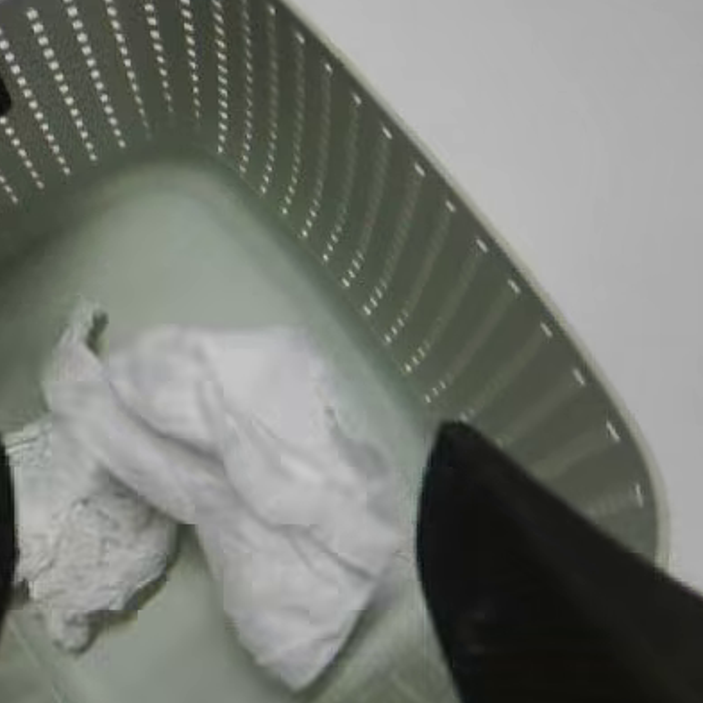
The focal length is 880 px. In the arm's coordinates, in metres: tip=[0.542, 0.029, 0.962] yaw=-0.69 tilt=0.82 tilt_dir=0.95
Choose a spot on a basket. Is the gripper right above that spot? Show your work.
Basket: pixel (190, 165)
Spot straight below the gripper: (250, 607)
Offset right in the picture ≈ -0.019 m
Offset up in the picture ≈ 0.160 m
Picture right, in the arm's axes = (cos(yaw), sin(yaw)) = (cos(-0.69), sin(-0.69)) = (0.771, -0.637)
Picture up, in the arm's axes = (-sin(yaw), cos(yaw)) = (0.637, 0.771)
Move = offset right * picture right + offset up * picture up = -0.019 * (0.771, -0.637) + 0.160 * (0.637, 0.771) = (0.087, 0.135) m
New position = tip + move = (0.542, 0.029) + (0.087, 0.135) = (0.629, 0.164) m
Length of the move = sqrt(0.087^2 + 0.135^2) = 0.161 m
Lined up (within 0.02 m)? 0.161 >= 0.02, so no
